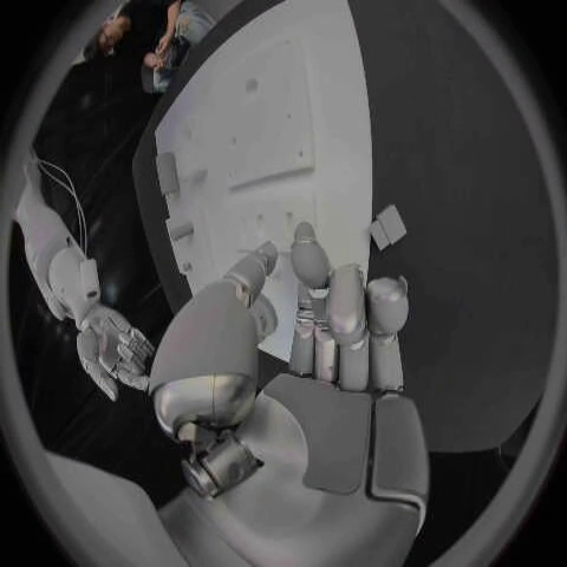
Prompt: How far does the camera sit from the spot at pixel <253, 173>?
Response: 6.1 inches

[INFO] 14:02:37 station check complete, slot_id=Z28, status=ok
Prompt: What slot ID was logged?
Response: Z28

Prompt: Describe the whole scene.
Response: A grey robotic hand with metallic joints reaches over a pale board that has raised parts and small holes, on a dark grey surface. Another robotic hand and arm with thin cables is at the left. Part of a person is visible at the top left, and the round edge of the lens darkens the corners.

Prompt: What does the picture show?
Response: A wrist camera view of a robotic hand reaching toward a pale board on a dark surface, with a second robotic hand off to the left.

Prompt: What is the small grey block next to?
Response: The right edge of the pale board

Prompt: how far away is the board at <279, 131> from the camera in this shot
Response: 4.9 inches

